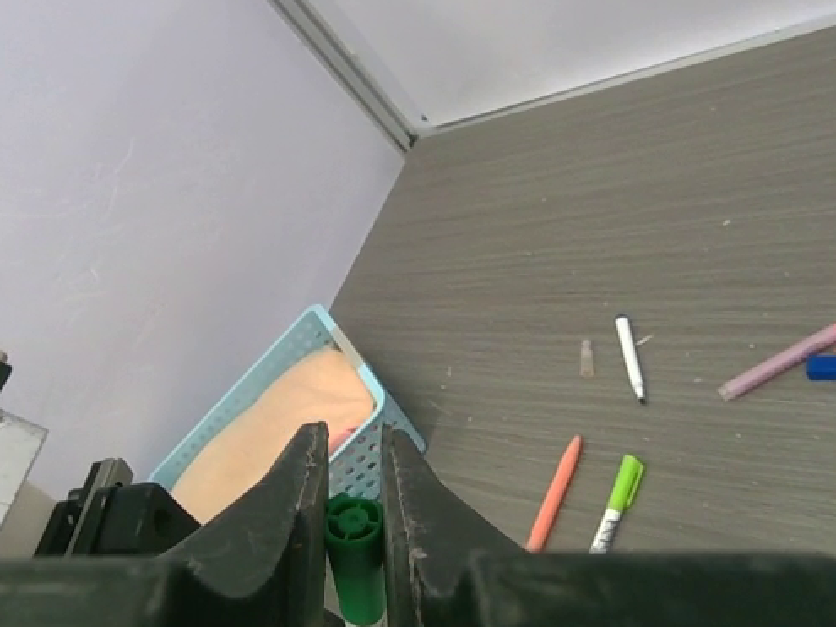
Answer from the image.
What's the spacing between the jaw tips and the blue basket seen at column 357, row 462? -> around 442 mm
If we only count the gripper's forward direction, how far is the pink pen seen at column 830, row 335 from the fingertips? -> around 204 mm
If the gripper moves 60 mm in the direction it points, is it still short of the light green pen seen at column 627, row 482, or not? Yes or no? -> yes
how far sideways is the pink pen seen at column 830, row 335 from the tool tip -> right by 307 mm
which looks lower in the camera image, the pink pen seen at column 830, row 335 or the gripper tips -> the gripper tips
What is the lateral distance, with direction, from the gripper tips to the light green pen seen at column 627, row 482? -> right by 189 mm
